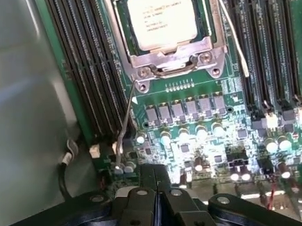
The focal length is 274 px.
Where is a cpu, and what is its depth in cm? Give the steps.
Position in the image: (161, 16)
Edges: (131, 24), (193, 8)
Apparent size = √((193 - 131)² + (24 - 8)²) = 64 px
Actual size ≈ 4.3 cm
Distance from the camera = focal length × actual size / apparent size = 274 × 4.3 / 64 = 18.4 cm
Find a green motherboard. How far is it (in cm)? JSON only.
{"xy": [215, 129], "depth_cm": 20.6}
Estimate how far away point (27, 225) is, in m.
0.083
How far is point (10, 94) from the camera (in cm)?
17.0
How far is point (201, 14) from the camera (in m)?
0.185
